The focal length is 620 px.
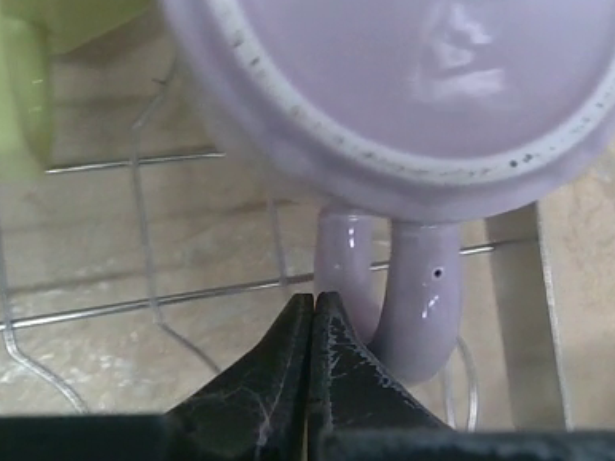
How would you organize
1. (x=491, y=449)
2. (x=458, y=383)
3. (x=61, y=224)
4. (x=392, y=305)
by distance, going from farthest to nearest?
(x=458, y=383) → (x=61, y=224) → (x=392, y=305) → (x=491, y=449)

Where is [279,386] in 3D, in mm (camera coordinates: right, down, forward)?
(-4, 22, 91)

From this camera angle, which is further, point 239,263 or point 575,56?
point 239,263

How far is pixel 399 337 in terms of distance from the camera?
12.5 centimetres

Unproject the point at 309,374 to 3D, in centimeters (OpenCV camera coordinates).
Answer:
(0.1, 2.2, 9.6)

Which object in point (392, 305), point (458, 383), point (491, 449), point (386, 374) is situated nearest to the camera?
point (491, 449)

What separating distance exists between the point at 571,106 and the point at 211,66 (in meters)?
0.066

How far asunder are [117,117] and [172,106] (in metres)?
0.020

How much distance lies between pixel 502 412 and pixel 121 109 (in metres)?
0.193

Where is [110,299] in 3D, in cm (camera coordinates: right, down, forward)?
(-6.8, 2.4, 22.1)

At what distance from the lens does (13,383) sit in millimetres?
214

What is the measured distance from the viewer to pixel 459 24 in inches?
4.28

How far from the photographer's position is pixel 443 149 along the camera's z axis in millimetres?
107

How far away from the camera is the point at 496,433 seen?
1.30 inches

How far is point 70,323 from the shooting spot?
0.218 m

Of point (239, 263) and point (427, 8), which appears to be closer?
point (427, 8)

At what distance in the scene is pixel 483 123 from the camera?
109 mm

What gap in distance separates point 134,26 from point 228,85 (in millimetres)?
142

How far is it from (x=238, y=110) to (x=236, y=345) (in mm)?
143

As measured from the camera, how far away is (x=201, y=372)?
0.749 feet

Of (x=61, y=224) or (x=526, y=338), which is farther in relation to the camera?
(x=526, y=338)

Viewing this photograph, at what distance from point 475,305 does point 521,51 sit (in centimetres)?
16.1

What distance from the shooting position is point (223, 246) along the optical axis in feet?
0.758
